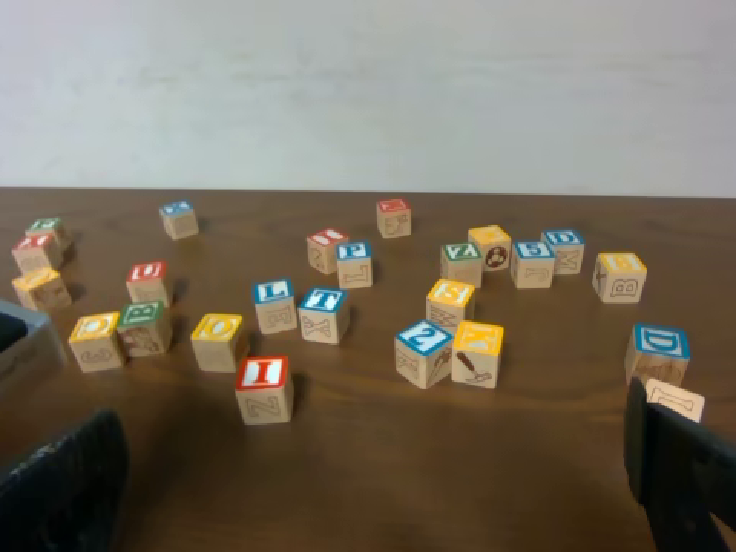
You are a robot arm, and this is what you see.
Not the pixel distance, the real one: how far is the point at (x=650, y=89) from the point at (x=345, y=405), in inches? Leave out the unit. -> 18.0
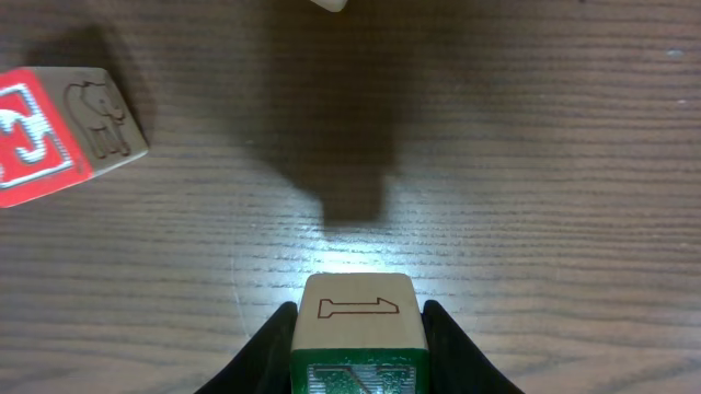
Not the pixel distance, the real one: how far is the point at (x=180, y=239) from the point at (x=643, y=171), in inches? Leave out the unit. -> 6.9
